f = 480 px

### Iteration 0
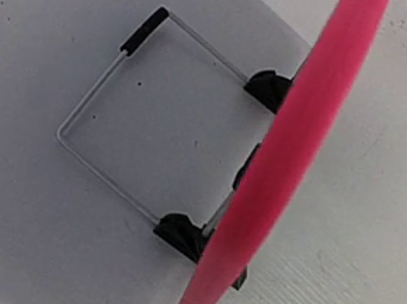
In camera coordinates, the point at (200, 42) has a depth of 42.1 cm.

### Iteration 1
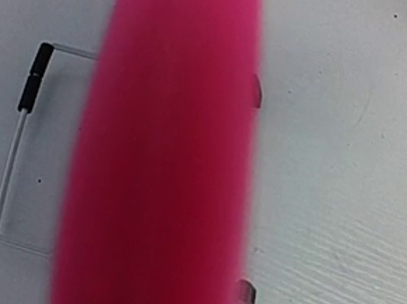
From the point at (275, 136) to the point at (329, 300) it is 13.2 cm.
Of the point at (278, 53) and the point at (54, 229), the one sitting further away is the point at (278, 53).
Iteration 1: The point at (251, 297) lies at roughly 30.5 cm from the camera.
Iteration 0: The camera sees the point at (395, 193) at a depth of 44.8 cm.
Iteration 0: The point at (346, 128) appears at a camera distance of 45.3 cm.
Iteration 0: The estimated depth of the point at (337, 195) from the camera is 41.7 cm.
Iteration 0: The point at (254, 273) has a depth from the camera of 35.8 cm.
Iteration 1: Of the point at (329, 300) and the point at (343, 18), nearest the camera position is the point at (329, 300).
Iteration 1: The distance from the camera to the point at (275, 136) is 37.1 cm.
